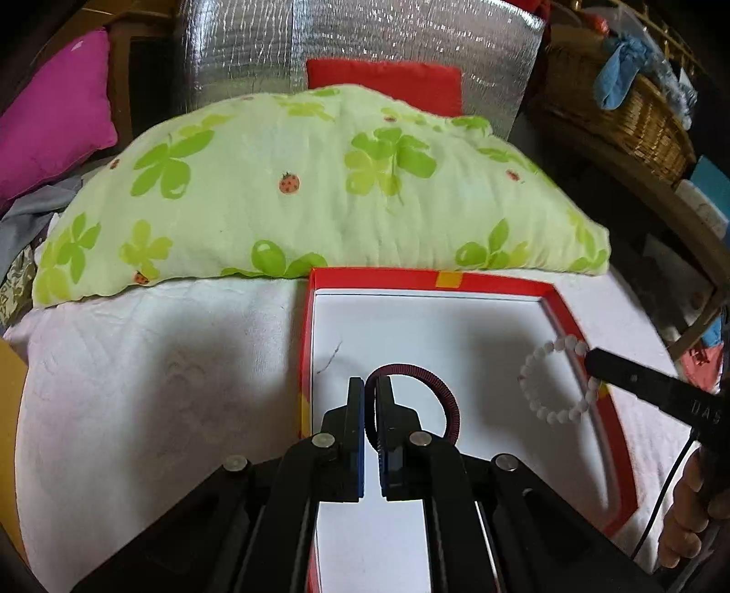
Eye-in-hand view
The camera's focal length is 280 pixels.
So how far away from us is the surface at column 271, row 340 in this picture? About 21.3 cm
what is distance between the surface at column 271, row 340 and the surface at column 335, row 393 About 6.9 cm
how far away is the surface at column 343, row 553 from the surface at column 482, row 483 About 11.5 cm
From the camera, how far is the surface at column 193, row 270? About 22.4 cm
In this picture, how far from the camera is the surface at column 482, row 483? About 6.3 cm
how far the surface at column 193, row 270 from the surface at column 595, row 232 About 56.3 cm
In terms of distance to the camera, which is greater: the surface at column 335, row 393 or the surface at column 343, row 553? The surface at column 335, row 393
